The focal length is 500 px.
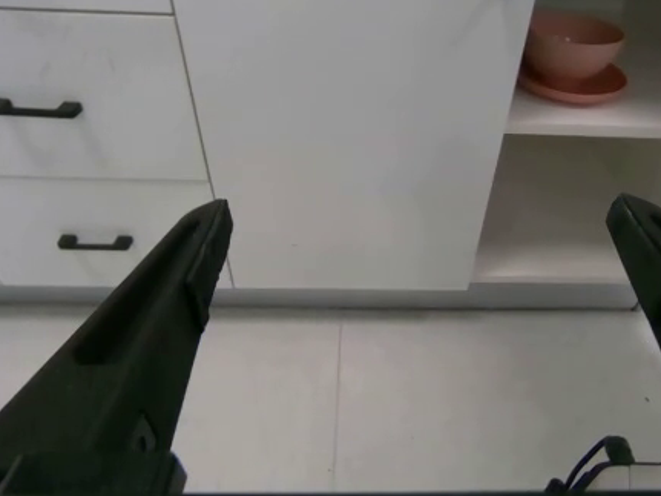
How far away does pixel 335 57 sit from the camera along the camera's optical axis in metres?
0.57

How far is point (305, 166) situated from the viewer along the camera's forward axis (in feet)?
2.21

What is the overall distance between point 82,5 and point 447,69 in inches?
15.67

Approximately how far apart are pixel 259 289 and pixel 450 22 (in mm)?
536

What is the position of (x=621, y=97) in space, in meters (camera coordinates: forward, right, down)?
(0.686, 0.422, -0.218)

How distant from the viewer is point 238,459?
0.74 metres

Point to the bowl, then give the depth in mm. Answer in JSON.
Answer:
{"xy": [574, 45], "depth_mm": 643}

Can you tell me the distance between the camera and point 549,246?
860mm

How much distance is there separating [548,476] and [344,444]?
29.7 centimetres

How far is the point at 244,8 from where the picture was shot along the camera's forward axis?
21.70 inches

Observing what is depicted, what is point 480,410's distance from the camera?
30.33 inches

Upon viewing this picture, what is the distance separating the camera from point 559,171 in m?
0.99

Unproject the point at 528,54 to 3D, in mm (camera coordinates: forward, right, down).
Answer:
(702, 287, -280)

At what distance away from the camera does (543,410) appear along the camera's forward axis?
2.510ft

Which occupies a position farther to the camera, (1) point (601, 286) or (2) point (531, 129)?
(1) point (601, 286)

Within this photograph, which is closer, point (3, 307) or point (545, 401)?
point (545, 401)

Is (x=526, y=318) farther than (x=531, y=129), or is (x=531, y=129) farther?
(x=526, y=318)

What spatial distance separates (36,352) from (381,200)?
631 mm
